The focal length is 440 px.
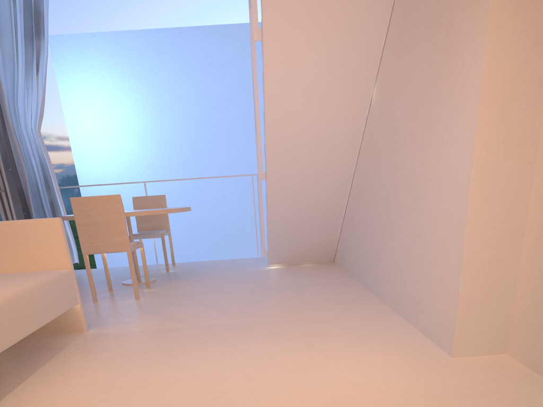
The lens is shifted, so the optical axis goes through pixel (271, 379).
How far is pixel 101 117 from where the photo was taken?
25.3 feet

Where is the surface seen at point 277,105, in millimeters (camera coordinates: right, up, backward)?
(19, 927, -1480)

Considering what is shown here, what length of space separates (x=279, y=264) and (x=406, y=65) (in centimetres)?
133

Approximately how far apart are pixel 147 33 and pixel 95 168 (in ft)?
7.72

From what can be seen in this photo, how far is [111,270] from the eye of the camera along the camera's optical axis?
272 cm

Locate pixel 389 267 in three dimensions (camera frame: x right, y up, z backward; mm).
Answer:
(386, 363, -1429)

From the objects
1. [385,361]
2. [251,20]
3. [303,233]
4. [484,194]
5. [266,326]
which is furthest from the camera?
[303,233]

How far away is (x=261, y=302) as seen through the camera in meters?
1.65

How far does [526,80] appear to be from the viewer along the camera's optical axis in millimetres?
798

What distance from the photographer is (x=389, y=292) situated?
145 cm

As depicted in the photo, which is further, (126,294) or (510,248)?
(126,294)

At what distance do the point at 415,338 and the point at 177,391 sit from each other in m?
0.64

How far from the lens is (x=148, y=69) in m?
7.46

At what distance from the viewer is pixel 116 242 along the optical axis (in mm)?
1729

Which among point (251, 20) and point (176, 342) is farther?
point (251, 20)

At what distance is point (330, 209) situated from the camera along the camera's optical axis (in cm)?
201

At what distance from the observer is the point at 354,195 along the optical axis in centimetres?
184

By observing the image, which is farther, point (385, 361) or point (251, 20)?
point (251, 20)

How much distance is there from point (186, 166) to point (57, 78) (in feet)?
8.17

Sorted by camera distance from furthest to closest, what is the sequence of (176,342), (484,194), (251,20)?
1. (251,20)
2. (176,342)
3. (484,194)

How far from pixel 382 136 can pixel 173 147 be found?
7.69 meters

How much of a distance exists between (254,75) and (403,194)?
936mm

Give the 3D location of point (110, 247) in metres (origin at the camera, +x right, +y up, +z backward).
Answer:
(-0.64, 0.52, -1.73)
